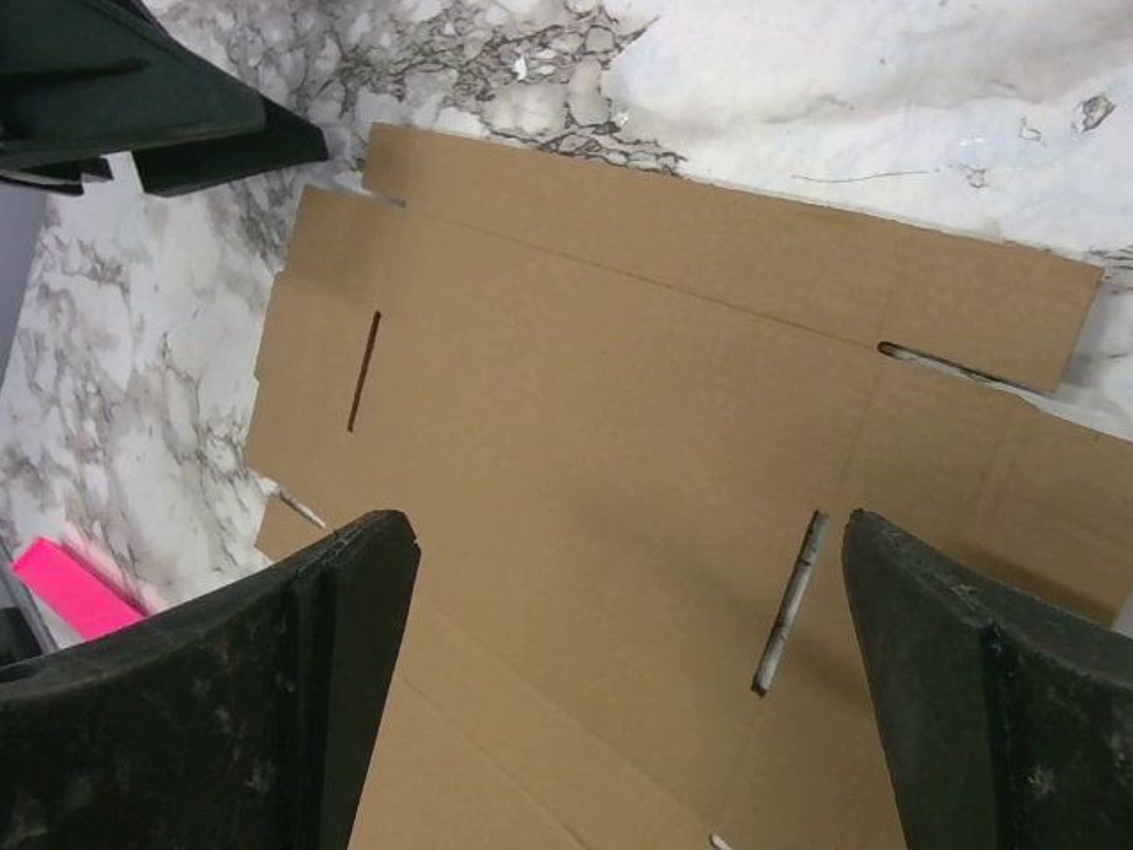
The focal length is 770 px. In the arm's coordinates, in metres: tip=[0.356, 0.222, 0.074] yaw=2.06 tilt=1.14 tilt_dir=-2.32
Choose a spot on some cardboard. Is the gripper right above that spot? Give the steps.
Cardboard: at (608, 402)
Going straight down, the gripper lands at: (769, 532)
Gap right in the picture ≈ -0.051 m
Gap up in the picture ≈ 0.040 m
Picture right, in the arm's axes = (cos(yaw), sin(yaw)) = (cos(2.06), sin(2.06)) = (-0.470, 0.883)
Picture up, in the arm's axes = (-sin(yaw), cos(yaw)) = (-0.883, -0.470)
Move = gap right × picture right + gap up × picture up = -0.051 × (-0.470, 0.883) + 0.040 × (-0.883, -0.470) = (-0.011, -0.064) m
Goal = tip + move = (0.356, 0.222) + (-0.011, -0.064) = (0.345, 0.158) m
Distance to move = √((-0.011)² + (-0.064)²) = 0.065 m
Lined up (within 0.02 m)? 0.065 ≥ 0.02, so no
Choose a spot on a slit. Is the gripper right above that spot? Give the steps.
Slit: at (811, 540)
Going straight down, the gripper lands at: (769, 532)
Gap right in the picture ≈ 0.011 m
Gap up in the picture ≈ -0.003 m
Picture right, in the arm's axes = (cos(yaw), sin(yaw)) = (cos(2.06), sin(2.06)) = (-0.470, 0.883)
Picture up, in the arm's axes = (-sin(yaw), cos(yaw)) = (-0.883, -0.470)
Move = gap right × picture right + gap up × picture up = 0.011 × (-0.470, 0.883) + (-0.003) × (-0.883, -0.470) = (-0.003, 0.011) m
Goal = tip + move = (0.356, 0.222) + (-0.003, 0.011) = (0.353, 0.233) m
Distance to move = √((-0.003)² + 0.011²) = 0.011 m
Lined up (within 0.02 m)? 0.011 < 0.02, so yes
